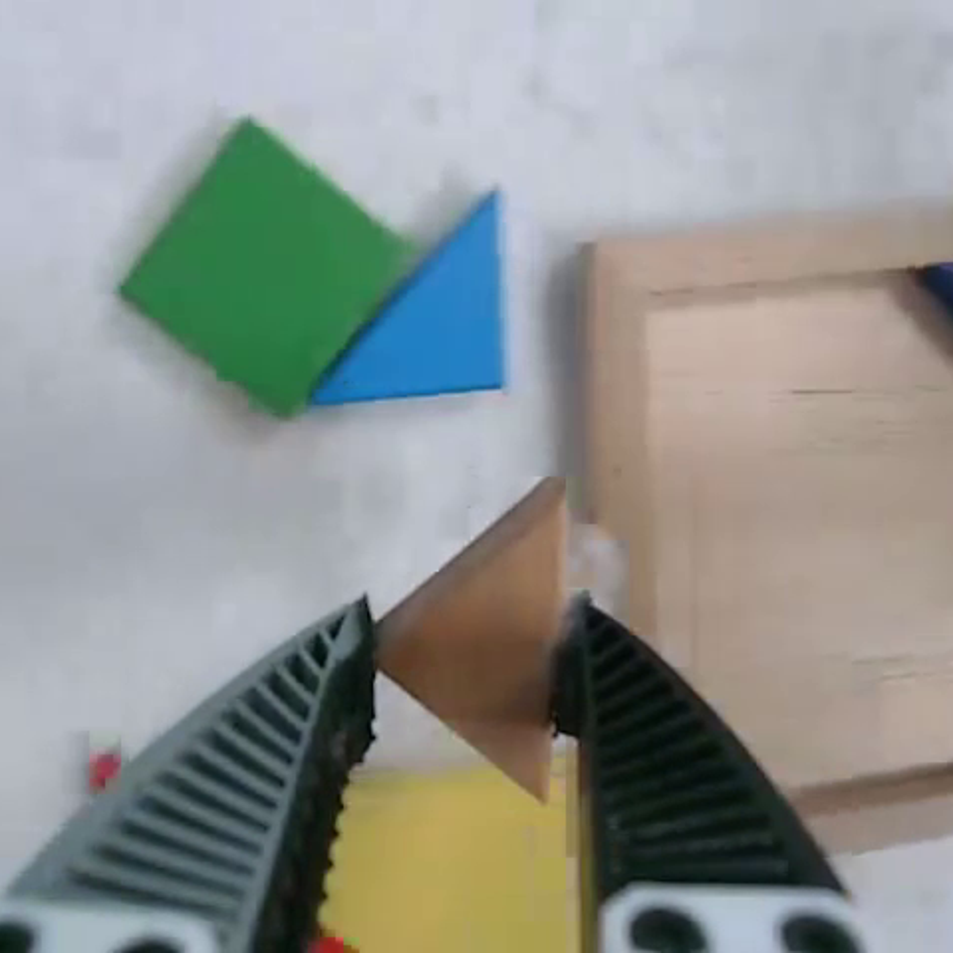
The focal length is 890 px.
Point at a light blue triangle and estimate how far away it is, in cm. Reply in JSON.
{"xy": [435, 324], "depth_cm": 15.6}
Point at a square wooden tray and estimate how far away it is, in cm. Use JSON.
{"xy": [757, 539], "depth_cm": 17.3}
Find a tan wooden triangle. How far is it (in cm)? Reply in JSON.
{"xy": [483, 632], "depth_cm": 11.5}
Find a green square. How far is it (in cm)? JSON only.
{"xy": [265, 265], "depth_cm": 15.1}
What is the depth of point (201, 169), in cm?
15.7
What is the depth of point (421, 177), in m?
0.160
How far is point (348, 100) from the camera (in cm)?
15.8
